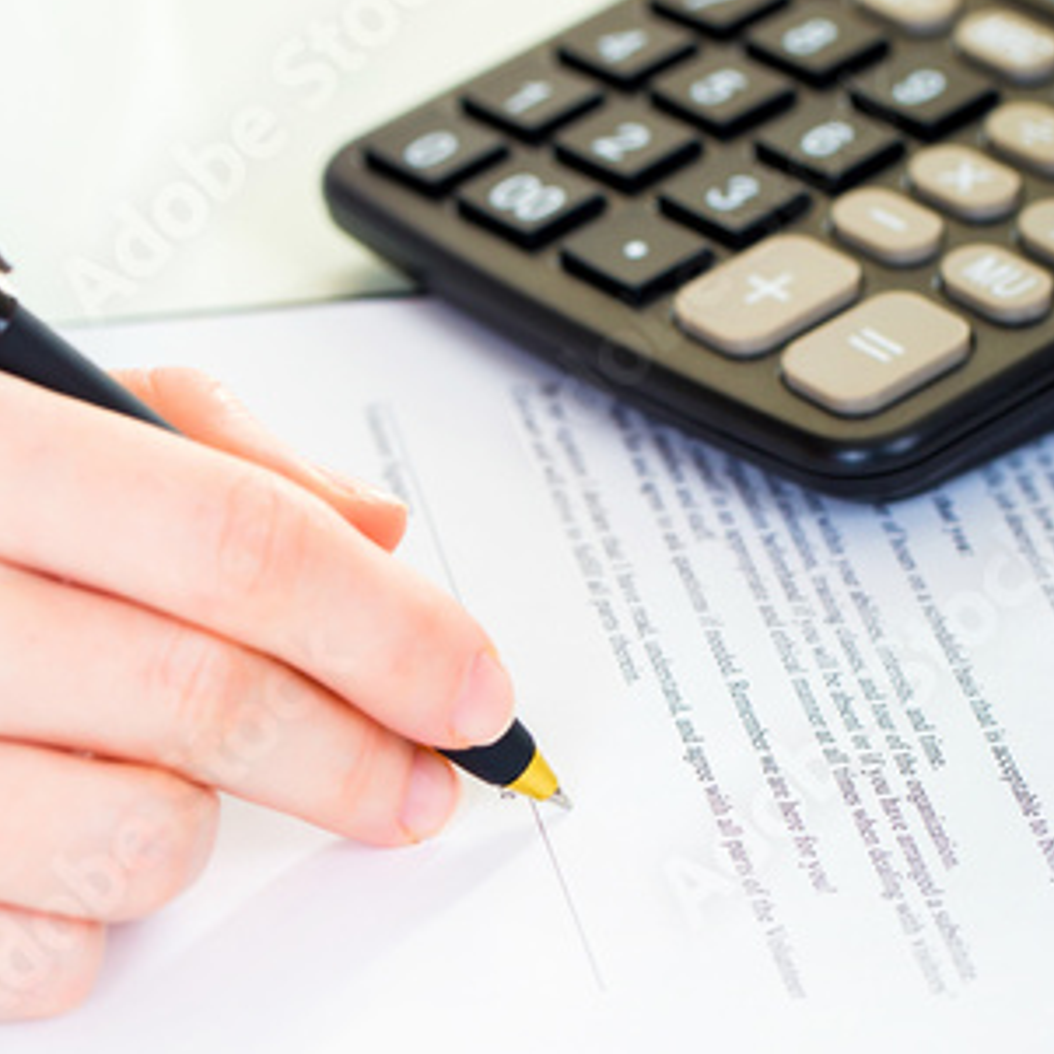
The maximum extent of the calculator button at (768, 295) is roughly 0.026 meters.
The distance between the lens and the black pen barrel is 0.371 meters.
The width of the calculator button at (768, 295) is 0.013 meters.
